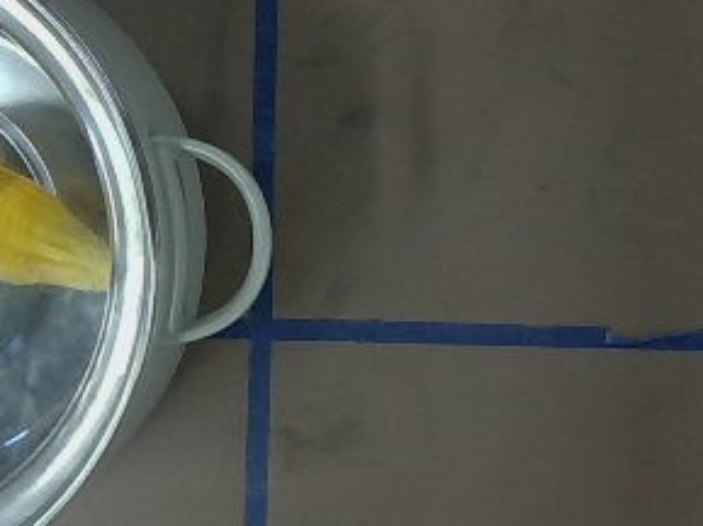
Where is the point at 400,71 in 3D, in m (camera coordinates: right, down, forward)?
(0.021, -0.085, 0.494)

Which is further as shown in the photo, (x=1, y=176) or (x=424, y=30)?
(x=424, y=30)

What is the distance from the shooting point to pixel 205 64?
49.2cm

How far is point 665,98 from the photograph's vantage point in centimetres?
49.8

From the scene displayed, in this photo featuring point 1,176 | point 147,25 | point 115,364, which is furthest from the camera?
point 147,25

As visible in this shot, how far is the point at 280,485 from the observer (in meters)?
0.512

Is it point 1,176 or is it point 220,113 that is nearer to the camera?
point 1,176

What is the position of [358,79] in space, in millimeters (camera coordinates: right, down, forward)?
(3, -81, 494)

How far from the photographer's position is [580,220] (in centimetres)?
50.2

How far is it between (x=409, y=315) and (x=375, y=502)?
85mm

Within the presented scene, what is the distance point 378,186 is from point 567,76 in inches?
3.78

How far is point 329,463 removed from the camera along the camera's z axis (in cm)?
51.1

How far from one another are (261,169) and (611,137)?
0.508 ft

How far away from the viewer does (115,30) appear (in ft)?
1.438

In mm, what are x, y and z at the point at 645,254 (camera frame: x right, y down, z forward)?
(129, -4, 504)

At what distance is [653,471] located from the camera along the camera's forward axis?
0.514 m

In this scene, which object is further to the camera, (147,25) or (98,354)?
(147,25)

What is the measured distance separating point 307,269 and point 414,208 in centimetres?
5.5

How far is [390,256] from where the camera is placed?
0.503m

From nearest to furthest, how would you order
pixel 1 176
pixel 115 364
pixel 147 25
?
pixel 115 364 → pixel 1 176 → pixel 147 25

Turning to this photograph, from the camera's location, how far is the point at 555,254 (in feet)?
1.652

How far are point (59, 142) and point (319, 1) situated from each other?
0.431ft

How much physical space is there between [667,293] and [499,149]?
9.7 centimetres
